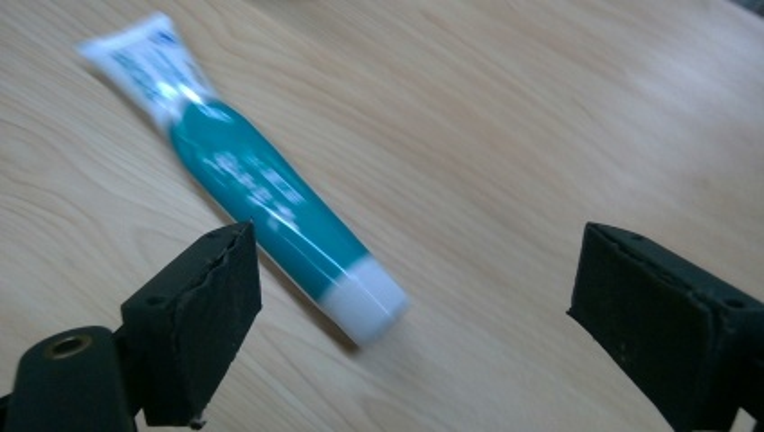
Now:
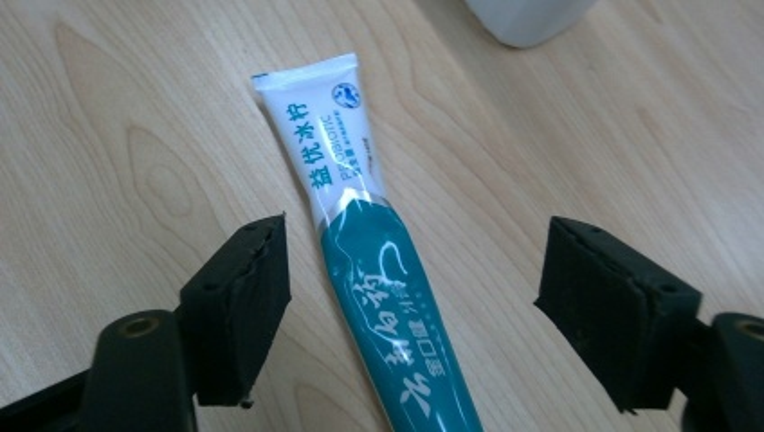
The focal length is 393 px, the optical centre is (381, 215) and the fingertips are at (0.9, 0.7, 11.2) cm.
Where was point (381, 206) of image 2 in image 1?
[215, 102]
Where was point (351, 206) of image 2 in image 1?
[188, 109]
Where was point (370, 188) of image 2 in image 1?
[201, 92]
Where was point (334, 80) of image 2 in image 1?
[150, 32]
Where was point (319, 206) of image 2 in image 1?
[159, 116]
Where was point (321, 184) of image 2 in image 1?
[156, 100]
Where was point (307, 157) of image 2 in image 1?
[138, 83]
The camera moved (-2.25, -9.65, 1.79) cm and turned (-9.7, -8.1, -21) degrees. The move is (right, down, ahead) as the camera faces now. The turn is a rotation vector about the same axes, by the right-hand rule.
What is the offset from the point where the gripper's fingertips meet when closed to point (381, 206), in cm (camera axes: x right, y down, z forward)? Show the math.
In image 1: (215, 102)
Lens distortion: small
Corrected for the turn = (215, 102) rotated by (9.7, 8.1, 21) degrees = (331, -12)
Shift in y = -12 − 206 = -218 px
Pixels from centre = -12 − 215 = -227 px
Depth = (focal length × move down − pixels from centre × move ahead) ÷ shift = (393 × (-9.65) − (-227) × 1.79) ÷ (-218) = (-3792.45 − (-406.33)) ÷ (-218) = -3386.12 ÷ (-218) = 15.5 cm
Right of the camera = (x − centre x) × depth ÷ focal length = (381 − 381) × 15.5 ÷ 393 = 0.0 cm
Down from the camera = (y − centre y) × depth ÷ focal length = (206 − 215) × 15.5 ÷ 393 = -0.4 cm
Offset = (right, down, depth) − fingertips = (0.0, -0.4, 15.5) − (0.9, 0.7, 11.2) = (-0.9, -1.1, 4.3) cm
Would the fingertips close on that exact spot? no
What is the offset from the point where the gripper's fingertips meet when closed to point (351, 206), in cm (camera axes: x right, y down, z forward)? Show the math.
In image 1: (188, 109)
Lens distortion: small
Corrected for the turn = (188, 109) rotated by (9.7, 8.1, 21) degrees = (303, -13)
Shift in y = -13 − 206 = -219 px
Pixels from centre = -13 − 215 = -228 px
Depth = (focal length × move down − pixels from centre × move ahead) ÷ shift = (393 × (-9.65) − (-228) × 1.79) ÷ (-219) = (-3792.45 − (-408.12)) ÷ (-219) = -3384.33 ÷ (-219) = 15.5 cm
Right of the camera = (x − centre x) × depth ÷ focal length = (351 − 381) × 15.5 ÷ 393 = -1.2 cm
Down from the camera = (y − centre y) × depth ÷ focal length = (206 − 215) × 15.5 ÷ 393 = -0.4 cm
Offset = (right, down, depth) − fingertips = (-1.2, -0.4, 15.5) − (0.9, 0.7, 11.2) = (-2.1, -1.1, 4.3) cm
Would the fingertips close on that exact spot? no
